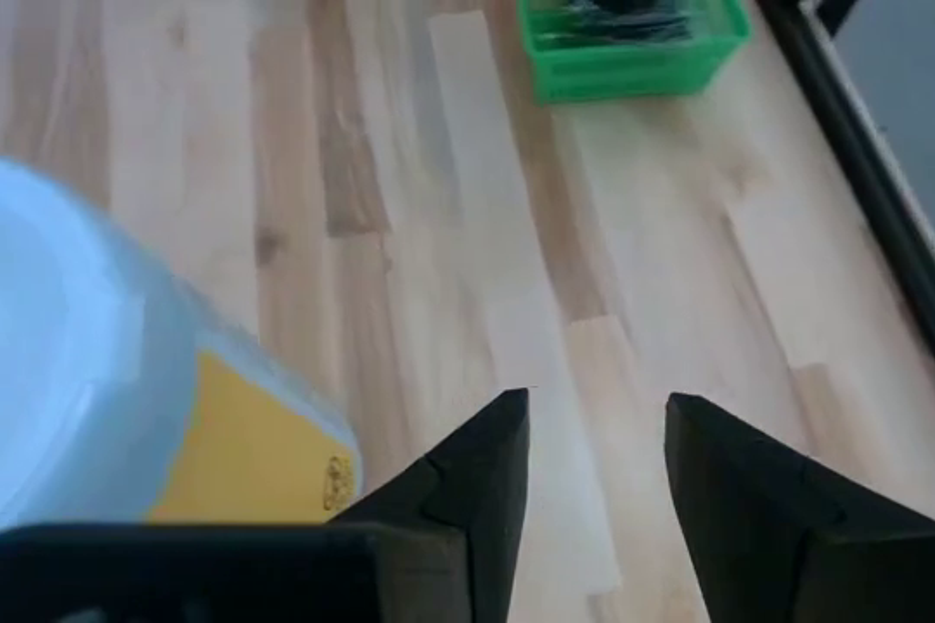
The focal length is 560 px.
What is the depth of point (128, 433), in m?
0.111
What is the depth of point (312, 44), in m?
0.416
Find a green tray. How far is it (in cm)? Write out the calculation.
Position in the image: (584, 70)
Edge pixels: (527, 51), (735, 51)
Size in the image = 735 - 527 = 208 px
True size: about 14.3 cm
Distance from the camera = focal length * true size / size in the image = 560 * 14.3 / 208 = 38.5 cm
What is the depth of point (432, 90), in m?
0.407
